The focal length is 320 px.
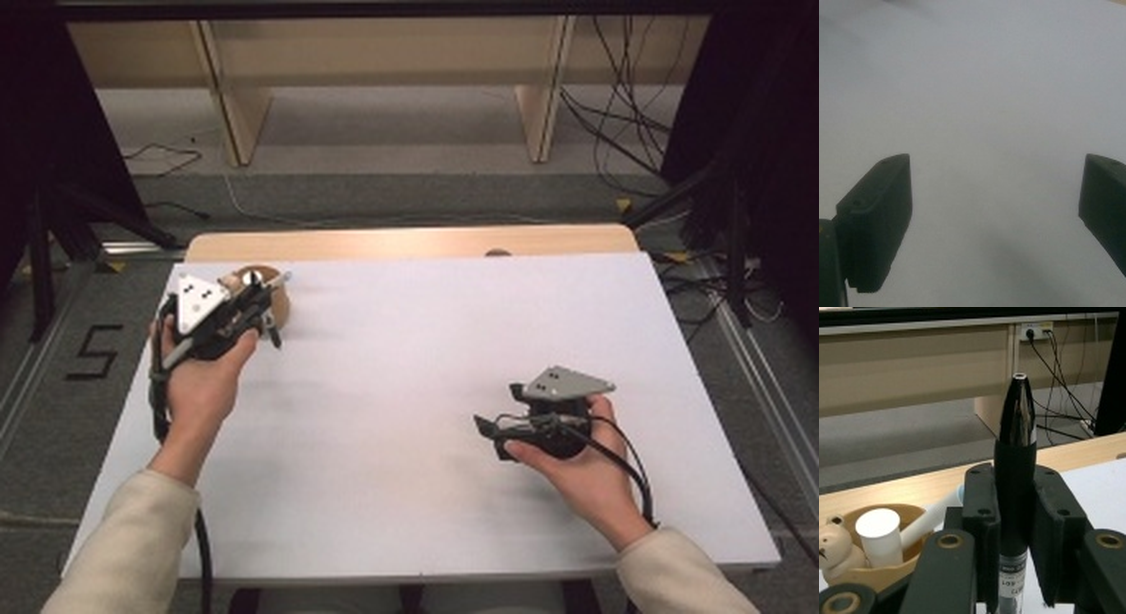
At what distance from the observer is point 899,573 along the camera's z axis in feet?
0.65

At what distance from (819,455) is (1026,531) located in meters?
1.98

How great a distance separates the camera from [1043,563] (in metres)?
0.08

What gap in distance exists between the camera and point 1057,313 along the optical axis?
1187mm

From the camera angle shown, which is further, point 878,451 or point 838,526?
point 878,451

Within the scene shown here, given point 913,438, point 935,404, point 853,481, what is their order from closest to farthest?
1. point 853,481
2. point 913,438
3. point 935,404

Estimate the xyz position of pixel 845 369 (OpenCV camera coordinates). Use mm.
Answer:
(-553, -399, 1426)

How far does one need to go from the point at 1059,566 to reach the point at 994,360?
5.339 ft

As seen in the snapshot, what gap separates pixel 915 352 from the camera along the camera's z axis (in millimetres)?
1475

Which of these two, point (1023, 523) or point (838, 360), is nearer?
point (1023, 523)

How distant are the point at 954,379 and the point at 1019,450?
1.57 m

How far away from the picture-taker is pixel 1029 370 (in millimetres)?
1657

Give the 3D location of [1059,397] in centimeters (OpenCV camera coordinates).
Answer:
(51.2, -37.2, 187.3)

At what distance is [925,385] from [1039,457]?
1188mm

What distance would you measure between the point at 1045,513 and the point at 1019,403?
0.03m

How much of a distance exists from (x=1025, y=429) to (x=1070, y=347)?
1.73 metres

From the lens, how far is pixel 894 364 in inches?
58.23

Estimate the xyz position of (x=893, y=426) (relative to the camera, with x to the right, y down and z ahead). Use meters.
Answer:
(-0.539, -0.230, 2.206)

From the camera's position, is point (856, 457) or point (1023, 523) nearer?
point (1023, 523)

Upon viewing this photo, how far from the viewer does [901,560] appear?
21.5cm

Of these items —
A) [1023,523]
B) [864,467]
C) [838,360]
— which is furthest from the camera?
[864,467]

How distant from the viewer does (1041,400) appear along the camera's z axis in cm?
190.4

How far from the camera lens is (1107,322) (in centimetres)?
162.6
